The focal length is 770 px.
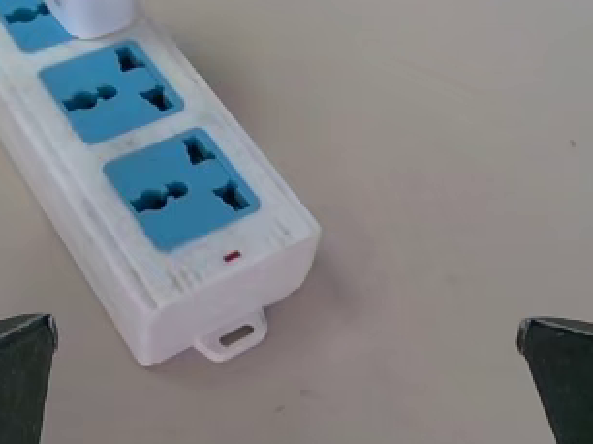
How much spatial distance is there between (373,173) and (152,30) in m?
0.092

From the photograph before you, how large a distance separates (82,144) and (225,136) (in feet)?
0.137

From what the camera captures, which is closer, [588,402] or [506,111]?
[588,402]

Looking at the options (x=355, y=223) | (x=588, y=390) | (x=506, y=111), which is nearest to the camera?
(x=588, y=390)

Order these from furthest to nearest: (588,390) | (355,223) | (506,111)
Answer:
(506,111) → (355,223) → (588,390)

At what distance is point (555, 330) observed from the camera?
3.84 inches

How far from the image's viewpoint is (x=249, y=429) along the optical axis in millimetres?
214

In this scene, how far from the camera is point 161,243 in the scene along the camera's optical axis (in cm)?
20.2

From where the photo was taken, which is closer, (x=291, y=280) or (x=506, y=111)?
(x=291, y=280)

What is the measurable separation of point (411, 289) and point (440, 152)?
2.50 inches

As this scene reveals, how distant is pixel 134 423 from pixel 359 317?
0.078 metres

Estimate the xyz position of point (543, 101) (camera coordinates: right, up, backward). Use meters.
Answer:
(0.099, 0.048, -0.319)

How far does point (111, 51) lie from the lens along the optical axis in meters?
0.238

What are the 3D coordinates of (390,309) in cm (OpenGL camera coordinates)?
(3.0, -2.8, -24.8)

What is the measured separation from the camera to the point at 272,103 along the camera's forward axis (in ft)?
0.943

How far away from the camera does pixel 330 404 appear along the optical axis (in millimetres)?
224

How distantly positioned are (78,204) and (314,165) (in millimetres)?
97

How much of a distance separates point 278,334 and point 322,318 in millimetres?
16

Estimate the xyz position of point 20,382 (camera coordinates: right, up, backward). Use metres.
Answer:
(-0.033, -0.019, -0.087)

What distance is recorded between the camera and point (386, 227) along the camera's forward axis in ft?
0.872

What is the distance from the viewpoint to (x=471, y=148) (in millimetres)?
296

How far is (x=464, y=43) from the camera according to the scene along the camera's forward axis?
0.330m

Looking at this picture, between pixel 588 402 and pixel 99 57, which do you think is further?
pixel 99 57
